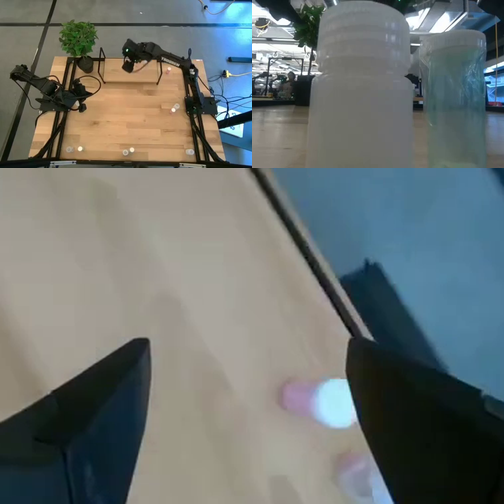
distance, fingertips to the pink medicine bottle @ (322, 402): 14.4 cm
